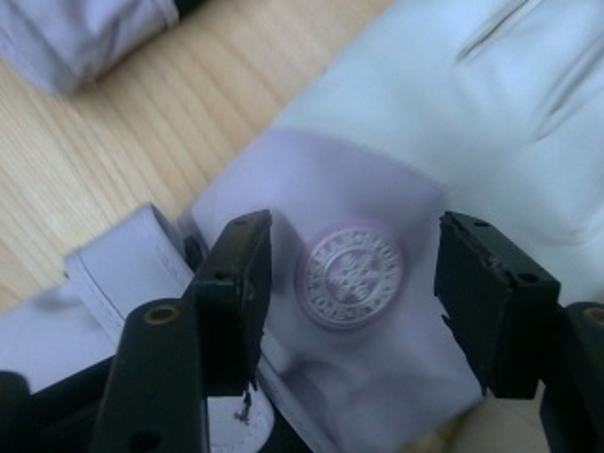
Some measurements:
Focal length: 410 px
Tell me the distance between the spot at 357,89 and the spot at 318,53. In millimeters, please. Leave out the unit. 53
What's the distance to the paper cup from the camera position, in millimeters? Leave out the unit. Not in frame
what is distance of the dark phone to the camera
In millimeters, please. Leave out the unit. Not in view
